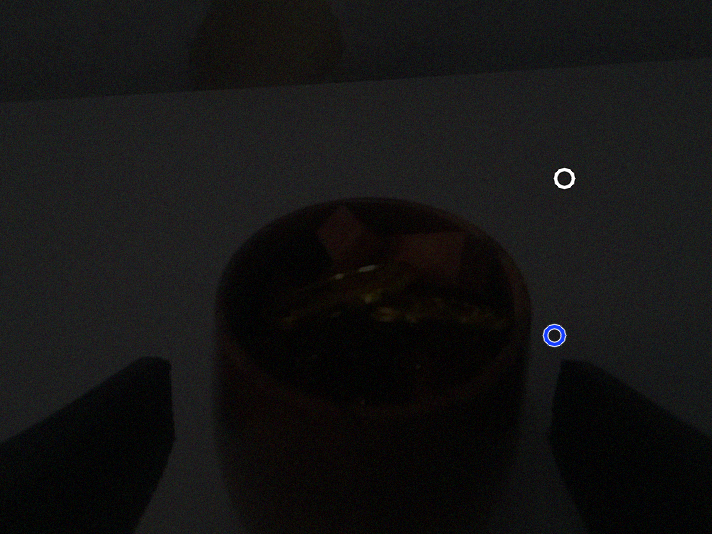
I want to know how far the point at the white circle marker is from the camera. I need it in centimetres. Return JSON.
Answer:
{"result_cm": 31.7}
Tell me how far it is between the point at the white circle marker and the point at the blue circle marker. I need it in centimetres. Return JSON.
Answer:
{"result_cm": 13.4}
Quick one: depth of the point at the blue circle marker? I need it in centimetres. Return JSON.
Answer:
{"result_cm": 21.3}
